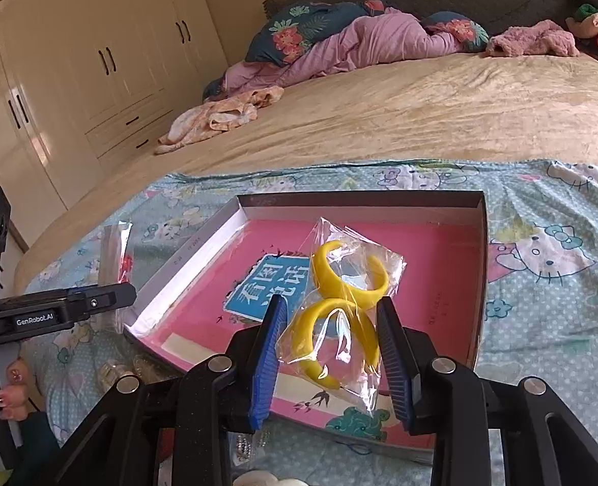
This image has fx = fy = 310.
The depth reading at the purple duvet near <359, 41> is 119.2 centimetres.
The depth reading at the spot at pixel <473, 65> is 82.6 centimetres.
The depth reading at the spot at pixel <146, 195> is 64.3 centimetres.
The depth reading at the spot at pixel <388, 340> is 9.2 centimetres.
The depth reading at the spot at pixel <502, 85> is 59.2 centimetres.
